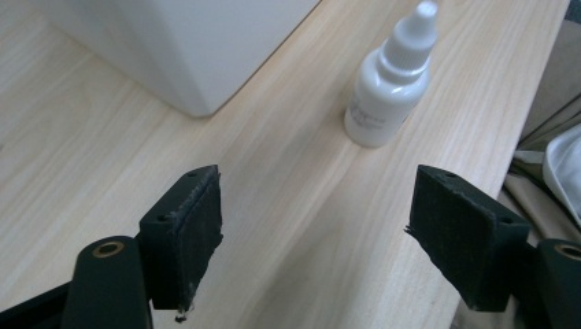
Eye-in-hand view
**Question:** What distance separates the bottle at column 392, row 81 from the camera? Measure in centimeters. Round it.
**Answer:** Roughly 13 cm from the viewpoint.

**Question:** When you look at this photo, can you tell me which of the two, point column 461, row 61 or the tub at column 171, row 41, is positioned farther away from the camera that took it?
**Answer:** The farther one is point column 461, row 61.

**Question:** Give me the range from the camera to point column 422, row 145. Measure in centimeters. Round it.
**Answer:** Looks like 17 cm.

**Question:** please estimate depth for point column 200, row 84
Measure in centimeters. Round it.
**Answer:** About 14 cm.

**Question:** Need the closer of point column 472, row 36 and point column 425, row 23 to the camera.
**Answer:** Should be point column 425, row 23.

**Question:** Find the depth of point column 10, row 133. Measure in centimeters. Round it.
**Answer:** The camera is 18 cm from point column 10, row 133.

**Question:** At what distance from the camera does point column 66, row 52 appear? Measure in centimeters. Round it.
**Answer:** Roughly 20 cm from the viewpoint.

